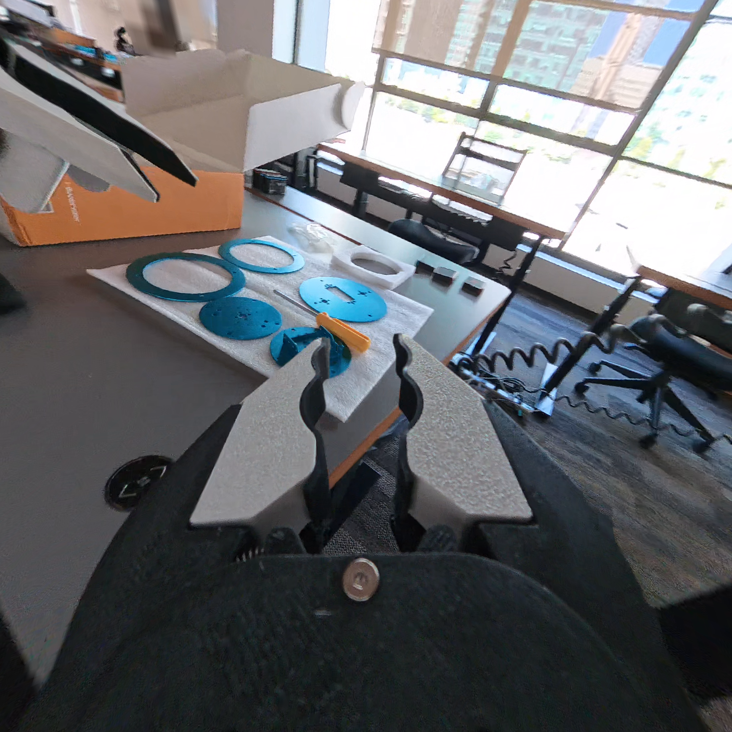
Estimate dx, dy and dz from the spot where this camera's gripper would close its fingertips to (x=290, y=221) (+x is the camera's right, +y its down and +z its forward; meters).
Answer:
(-0.155, -0.286, 0.481)

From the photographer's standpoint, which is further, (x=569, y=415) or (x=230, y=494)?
(x=569, y=415)

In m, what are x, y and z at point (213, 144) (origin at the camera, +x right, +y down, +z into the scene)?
(-0.274, -0.398, 0.551)

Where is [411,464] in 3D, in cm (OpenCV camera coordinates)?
(1.1, 2.4, 7.4)

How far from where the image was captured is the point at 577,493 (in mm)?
68

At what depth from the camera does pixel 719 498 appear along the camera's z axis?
136.9 centimetres

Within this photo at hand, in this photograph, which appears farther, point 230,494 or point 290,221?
point 290,221

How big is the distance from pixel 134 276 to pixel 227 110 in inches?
22.08

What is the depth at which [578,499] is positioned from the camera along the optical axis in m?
0.07

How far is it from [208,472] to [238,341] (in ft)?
0.79

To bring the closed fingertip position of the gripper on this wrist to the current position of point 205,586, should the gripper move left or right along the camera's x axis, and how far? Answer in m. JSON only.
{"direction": "left", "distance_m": 0.024}

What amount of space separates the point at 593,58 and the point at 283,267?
11.645 ft

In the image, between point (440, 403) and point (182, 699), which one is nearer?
point (182, 699)

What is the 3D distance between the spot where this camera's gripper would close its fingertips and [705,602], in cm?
51.4

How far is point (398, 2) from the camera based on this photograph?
9.504ft

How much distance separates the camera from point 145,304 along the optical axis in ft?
1.00

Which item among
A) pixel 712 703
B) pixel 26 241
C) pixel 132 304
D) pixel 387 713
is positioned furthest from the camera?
pixel 712 703

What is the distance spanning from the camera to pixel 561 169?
2.78 m

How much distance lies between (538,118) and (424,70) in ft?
4.04

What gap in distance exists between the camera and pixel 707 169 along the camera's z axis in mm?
2338

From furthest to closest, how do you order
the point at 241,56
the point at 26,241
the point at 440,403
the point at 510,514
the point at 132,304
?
the point at 241,56, the point at 26,241, the point at 132,304, the point at 440,403, the point at 510,514

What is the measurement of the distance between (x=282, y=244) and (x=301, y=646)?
55.0cm

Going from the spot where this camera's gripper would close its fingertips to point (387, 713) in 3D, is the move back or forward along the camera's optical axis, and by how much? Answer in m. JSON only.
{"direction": "back", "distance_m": 0.115}

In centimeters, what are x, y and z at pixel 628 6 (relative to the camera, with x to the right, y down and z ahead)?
(189.3, -258.8, 221.1)

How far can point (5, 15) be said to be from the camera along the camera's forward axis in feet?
7.91

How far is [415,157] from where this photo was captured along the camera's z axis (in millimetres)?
3391

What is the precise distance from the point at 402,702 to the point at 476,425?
0.06m
